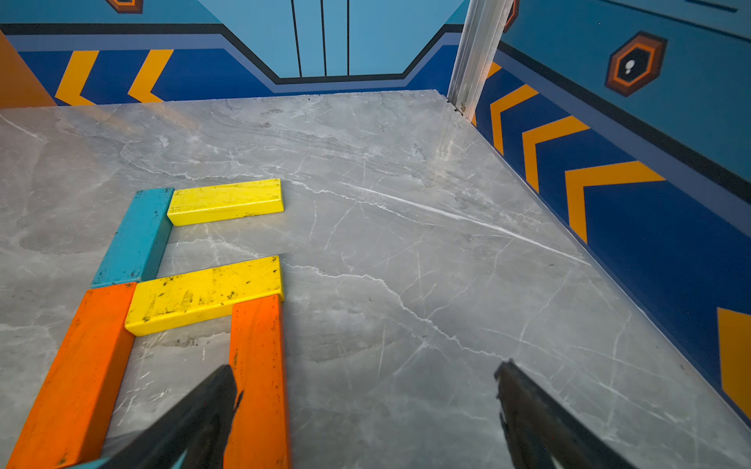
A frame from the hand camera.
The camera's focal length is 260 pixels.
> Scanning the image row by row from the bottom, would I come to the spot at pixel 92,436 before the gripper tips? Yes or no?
yes
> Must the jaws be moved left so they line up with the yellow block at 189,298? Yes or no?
yes
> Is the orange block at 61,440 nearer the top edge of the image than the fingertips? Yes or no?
no
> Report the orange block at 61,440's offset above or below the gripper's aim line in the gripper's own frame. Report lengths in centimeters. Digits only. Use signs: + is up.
-4.7
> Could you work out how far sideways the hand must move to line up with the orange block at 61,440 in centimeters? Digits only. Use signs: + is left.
14.1
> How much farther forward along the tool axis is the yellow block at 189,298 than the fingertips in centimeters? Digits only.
6.7
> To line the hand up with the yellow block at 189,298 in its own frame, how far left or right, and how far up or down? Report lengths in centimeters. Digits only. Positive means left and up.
(11.4, -2.3)
